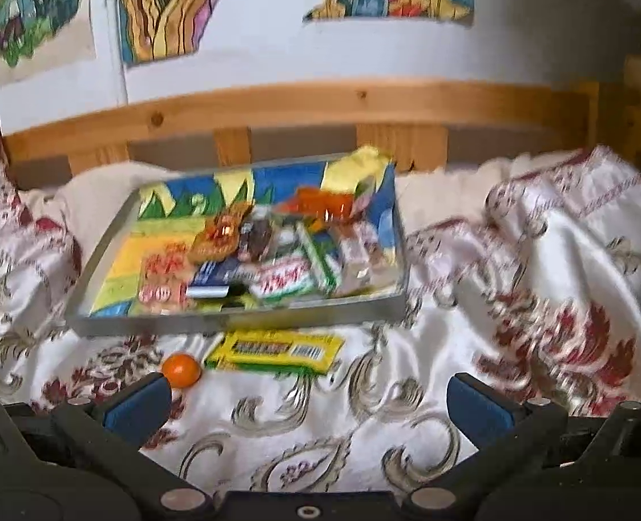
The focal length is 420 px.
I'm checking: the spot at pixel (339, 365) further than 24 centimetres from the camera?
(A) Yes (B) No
A
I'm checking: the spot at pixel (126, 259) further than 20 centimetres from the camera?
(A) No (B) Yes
B
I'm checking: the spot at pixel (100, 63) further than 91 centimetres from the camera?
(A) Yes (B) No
B
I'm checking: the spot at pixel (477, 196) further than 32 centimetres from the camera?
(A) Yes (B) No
A
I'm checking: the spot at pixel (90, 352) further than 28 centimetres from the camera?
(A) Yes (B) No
A
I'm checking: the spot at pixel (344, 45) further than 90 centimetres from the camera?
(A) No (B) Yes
A
